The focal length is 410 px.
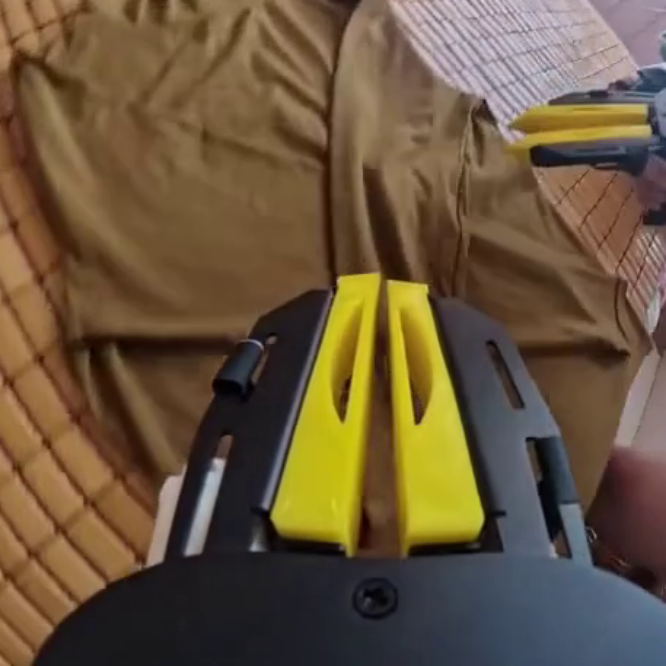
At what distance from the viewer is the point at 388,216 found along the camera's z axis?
0.353m

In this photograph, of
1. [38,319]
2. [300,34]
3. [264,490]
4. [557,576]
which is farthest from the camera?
[300,34]

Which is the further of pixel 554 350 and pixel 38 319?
pixel 554 350

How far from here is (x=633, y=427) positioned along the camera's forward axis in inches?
59.27

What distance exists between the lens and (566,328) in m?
0.421

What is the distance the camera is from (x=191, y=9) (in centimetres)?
31.8

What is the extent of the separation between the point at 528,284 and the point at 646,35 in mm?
1785

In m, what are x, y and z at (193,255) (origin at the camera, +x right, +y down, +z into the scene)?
(-0.101, -0.053, 0.285)

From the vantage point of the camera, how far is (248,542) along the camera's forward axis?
6.3 centimetres

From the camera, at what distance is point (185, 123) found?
0.299 m

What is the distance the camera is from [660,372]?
1.631m

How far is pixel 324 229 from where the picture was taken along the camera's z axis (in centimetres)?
32.9

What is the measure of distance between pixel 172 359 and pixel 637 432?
1.966 meters

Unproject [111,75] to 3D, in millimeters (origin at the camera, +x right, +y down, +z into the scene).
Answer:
(-197, -206, 279)

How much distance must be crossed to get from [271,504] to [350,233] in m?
0.287

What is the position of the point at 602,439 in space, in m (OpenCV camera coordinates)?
(0.306, 0.134, 0.406)

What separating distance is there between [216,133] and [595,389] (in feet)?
1.576

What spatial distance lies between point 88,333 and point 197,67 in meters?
0.244

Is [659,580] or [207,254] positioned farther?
[659,580]

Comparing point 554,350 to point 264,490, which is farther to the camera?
point 554,350

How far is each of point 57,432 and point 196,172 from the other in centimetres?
20.8

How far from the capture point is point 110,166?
0.271m

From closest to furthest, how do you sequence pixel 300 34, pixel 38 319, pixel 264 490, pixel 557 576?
pixel 557 576 < pixel 264 490 < pixel 38 319 < pixel 300 34
